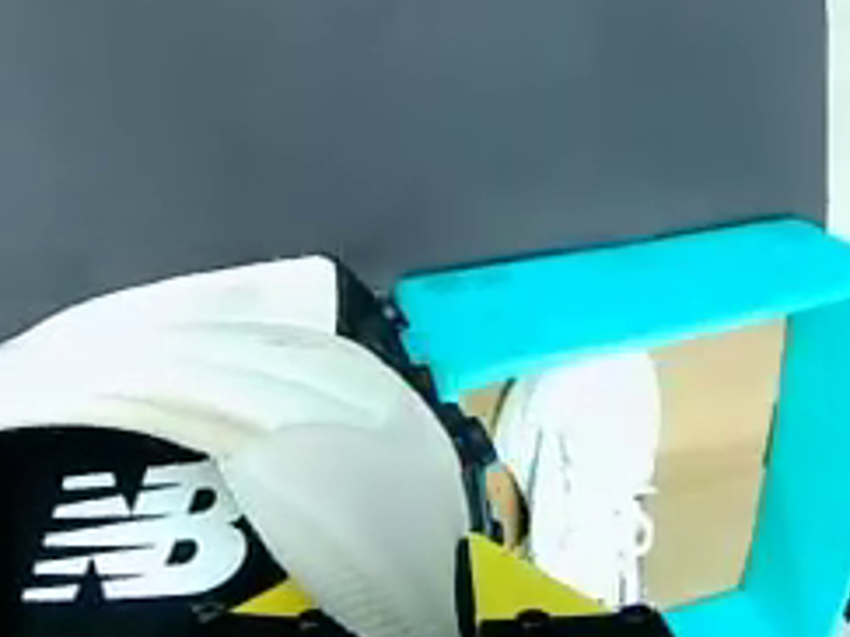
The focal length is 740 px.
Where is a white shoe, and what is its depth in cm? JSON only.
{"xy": [578, 425], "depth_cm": 42.8}
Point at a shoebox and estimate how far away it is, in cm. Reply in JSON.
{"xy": [736, 537], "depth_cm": 58.5}
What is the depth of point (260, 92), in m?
0.405
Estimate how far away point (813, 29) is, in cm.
45.8
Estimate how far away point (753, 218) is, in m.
0.493
